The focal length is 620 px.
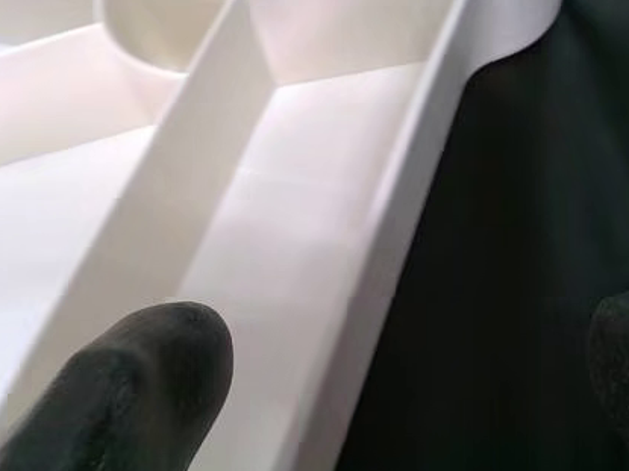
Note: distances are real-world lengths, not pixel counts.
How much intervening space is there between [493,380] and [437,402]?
0.01 meters

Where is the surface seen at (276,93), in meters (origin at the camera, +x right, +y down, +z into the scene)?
(-0.011, -0.044, 0.196)

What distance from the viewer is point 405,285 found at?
5.81 inches

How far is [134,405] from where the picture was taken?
6.8 centimetres

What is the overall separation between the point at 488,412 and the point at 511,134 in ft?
0.25

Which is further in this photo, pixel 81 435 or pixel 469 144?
pixel 469 144

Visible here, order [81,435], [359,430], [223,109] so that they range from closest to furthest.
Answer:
[81,435], [359,430], [223,109]

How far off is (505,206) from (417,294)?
0.104 ft

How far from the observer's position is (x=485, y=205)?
6.01 inches

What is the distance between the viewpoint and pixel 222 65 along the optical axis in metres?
0.17

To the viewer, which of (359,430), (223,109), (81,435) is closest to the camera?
(81,435)

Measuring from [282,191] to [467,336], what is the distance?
0.07 m

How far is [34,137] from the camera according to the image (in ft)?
0.64

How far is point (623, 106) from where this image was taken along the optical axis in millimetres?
157

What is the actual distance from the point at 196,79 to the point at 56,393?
0.366 feet

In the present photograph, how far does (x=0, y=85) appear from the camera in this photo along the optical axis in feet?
0.60

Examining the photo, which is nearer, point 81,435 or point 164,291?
point 81,435

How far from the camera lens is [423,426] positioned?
0.419 feet

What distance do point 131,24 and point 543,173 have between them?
125mm

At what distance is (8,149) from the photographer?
195mm

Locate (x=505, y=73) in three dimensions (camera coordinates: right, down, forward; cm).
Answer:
(5.4, -4.6, 17.3)

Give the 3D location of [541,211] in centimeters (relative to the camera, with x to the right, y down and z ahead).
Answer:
(5.6, -0.6, 14.7)

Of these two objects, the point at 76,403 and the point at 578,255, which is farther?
the point at 578,255
